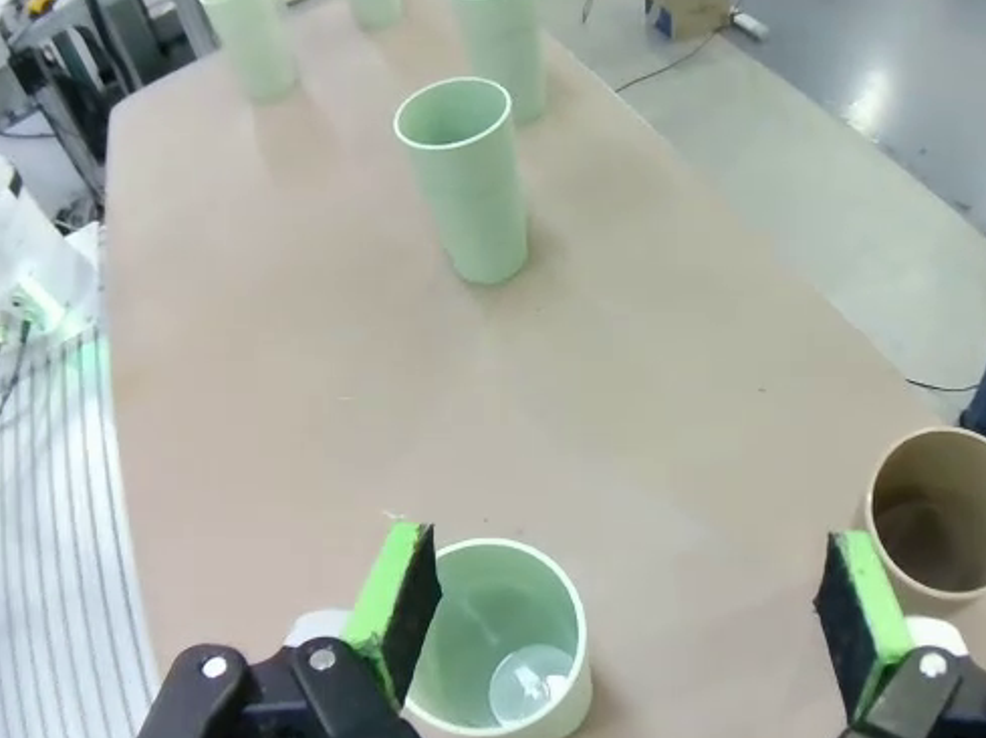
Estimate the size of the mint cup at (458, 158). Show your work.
True size ~ 17.2 cm
Edge pixels: (447, 81), (476, 283)
Size in the image = sqrt((476 - 447)**2 + (283 - 81)**2) = 204 px
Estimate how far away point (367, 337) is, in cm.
59.7
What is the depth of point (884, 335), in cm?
157.9
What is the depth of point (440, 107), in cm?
54.4
